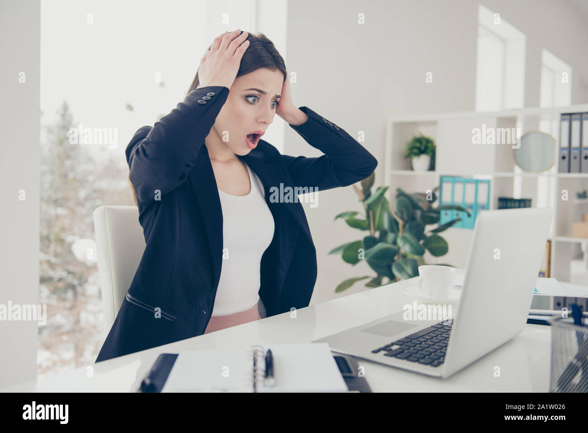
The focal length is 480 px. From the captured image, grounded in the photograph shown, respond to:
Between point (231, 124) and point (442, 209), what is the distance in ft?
5.08

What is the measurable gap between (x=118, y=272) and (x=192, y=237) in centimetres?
20

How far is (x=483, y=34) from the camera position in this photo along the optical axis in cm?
482

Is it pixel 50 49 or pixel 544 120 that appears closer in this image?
pixel 50 49

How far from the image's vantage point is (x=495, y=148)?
9.41 feet

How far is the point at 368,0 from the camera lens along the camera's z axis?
3041 millimetres

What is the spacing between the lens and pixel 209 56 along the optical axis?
1314mm

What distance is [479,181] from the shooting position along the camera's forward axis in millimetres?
2938

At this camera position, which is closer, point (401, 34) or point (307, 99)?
point (307, 99)

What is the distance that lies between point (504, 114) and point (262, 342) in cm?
247

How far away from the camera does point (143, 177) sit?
3.75 feet

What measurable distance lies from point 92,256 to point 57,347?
1.43 ft

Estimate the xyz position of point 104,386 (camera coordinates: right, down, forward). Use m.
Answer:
(-0.26, 0.23, 0.65)

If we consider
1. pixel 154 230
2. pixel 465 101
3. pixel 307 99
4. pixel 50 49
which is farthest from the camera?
pixel 465 101

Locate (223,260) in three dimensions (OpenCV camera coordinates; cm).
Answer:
(-19, 12, 132)

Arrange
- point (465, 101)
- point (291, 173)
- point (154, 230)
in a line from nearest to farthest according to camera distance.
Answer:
point (154, 230) → point (291, 173) → point (465, 101)

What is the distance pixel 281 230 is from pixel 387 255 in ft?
3.84

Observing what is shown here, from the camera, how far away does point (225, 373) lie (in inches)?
25.3

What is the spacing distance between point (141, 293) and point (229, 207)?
1.14 ft

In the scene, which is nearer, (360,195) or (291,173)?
(291,173)

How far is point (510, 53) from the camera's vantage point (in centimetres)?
498

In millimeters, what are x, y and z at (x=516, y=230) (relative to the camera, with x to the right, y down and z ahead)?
(341, 21, 732)

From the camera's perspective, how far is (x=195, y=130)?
1.18m
